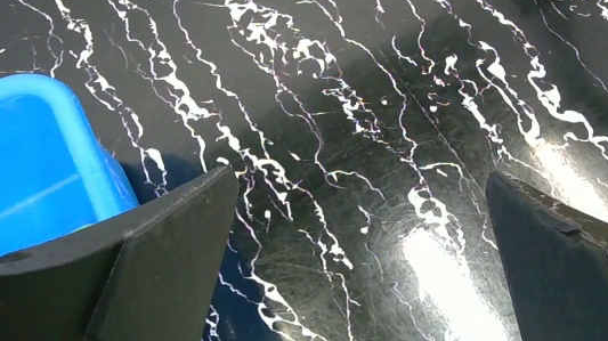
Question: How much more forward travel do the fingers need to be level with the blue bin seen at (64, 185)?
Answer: 14 centimetres

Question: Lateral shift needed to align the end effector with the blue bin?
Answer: left by 28 centimetres

